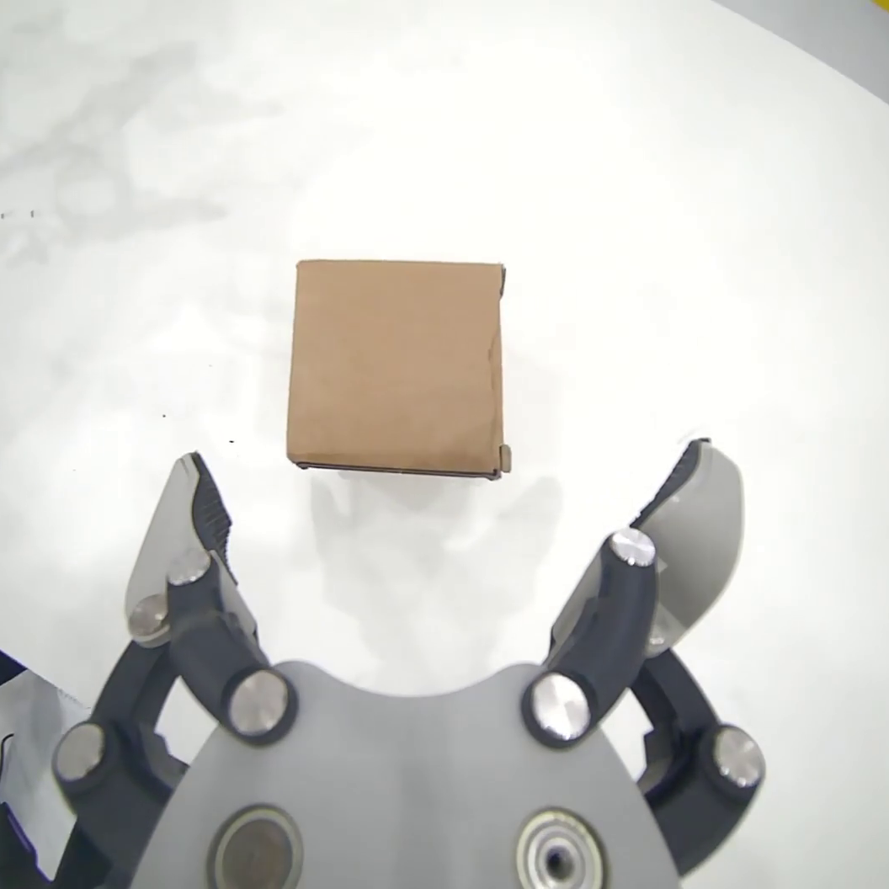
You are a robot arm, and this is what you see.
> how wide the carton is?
82 millimeters
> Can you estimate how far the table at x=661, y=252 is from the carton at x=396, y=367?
201 millimeters
